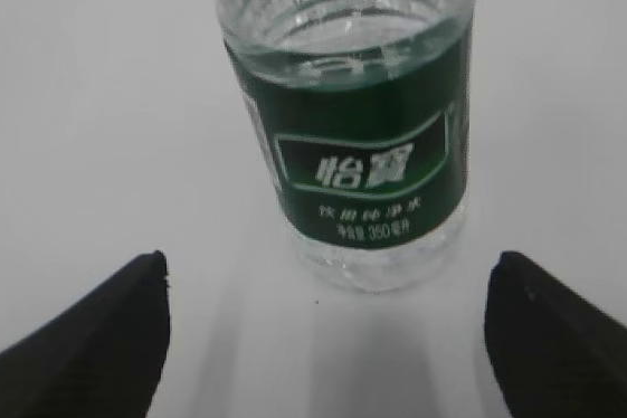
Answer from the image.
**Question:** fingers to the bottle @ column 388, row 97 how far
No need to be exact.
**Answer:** Approximately 4 centimetres

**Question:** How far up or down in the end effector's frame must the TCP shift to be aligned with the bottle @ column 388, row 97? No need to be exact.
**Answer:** Up: 4 centimetres

